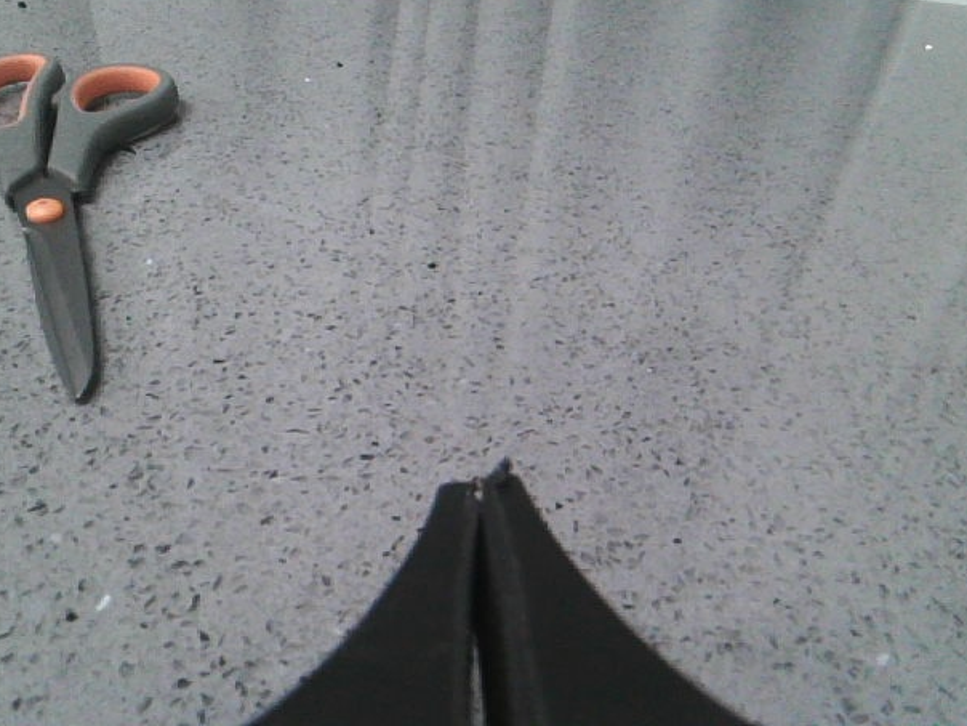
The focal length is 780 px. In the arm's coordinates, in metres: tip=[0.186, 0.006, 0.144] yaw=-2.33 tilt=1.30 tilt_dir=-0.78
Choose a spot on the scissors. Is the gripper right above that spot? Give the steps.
Scissors: at (55, 165)
Going straight down, the gripper lands at: (479, 674)
Error right in the image ≈ -0.134 m
Error up in the image ≈ 0.161 m
Image right, in the arm's axes = (cos(yaw), sin(yaw)) = (cos(-2.33), sin(-2.33)) = (-0.688, -0.725)
Image up, in the arm's axes = (-sin(yaw), cos(yaw)) = (0.725, -0.688)
Move = error right · image right + error up · image up = -0.134 · (-0.688, -0.725) + 0.161 · (0.725, -0.688) = (0.209, -0.014) m
New position = tip + move = (0.186, 0.006) + (0.209, -0.014) = (0.395, -0.008) m
Distance to move = √(0.209² + (-0.014)²) = 0.209 m
Lined up (within 0.02 m)? 0.209 ≥ 0.02, so no
